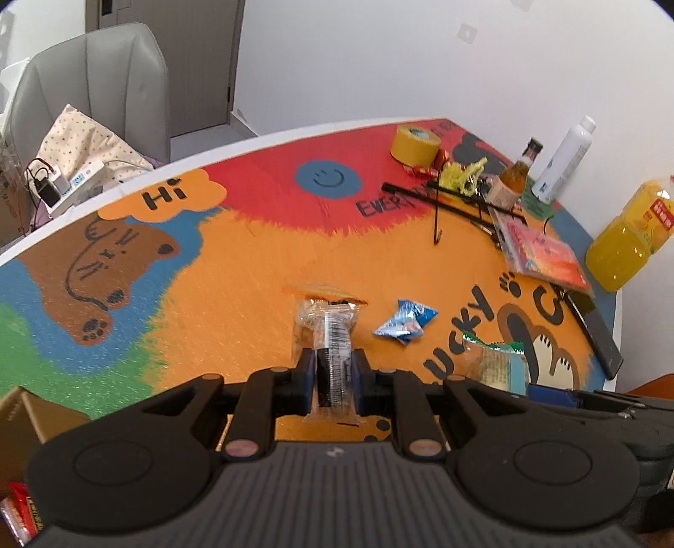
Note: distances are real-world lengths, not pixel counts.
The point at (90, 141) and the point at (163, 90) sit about 237 millimeters from each other.
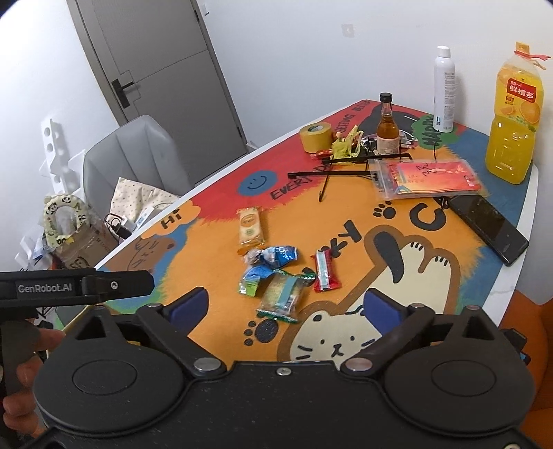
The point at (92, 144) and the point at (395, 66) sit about 1921 millimeters from each other.
